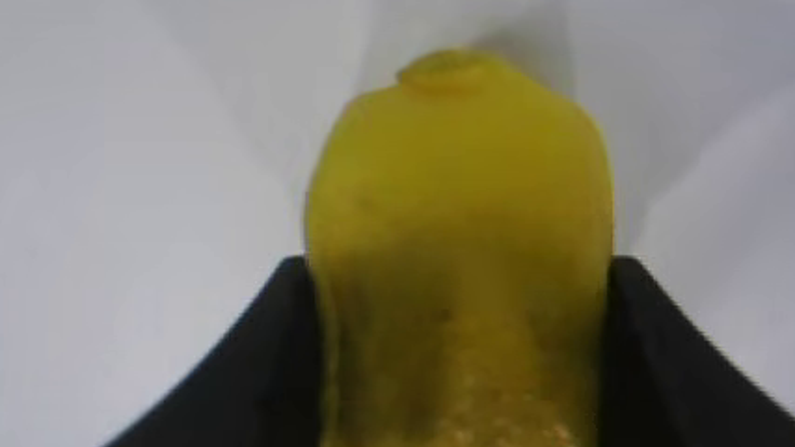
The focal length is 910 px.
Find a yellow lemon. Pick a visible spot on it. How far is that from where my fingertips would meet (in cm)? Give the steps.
Where the fingertips would meet: at (457, 319), depth ≈ 12.1 cm
Yellow lemon: at (458, 213), depth ≈ 10.1 cm
Forward = object depth − fingertip depth = 10.1 − 12.1 = -2.0 cm
Right of the fingertips ≈ 0.0 cm
Down from the fingertips ≈ -1.6 cm
Distance = √(forward² + right² + down²) = √((-2.0)² + 0.0² + (-1.6)²) = 2.6 cm
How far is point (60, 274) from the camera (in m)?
0.136
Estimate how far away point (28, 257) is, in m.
0.135
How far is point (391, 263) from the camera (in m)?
0.101
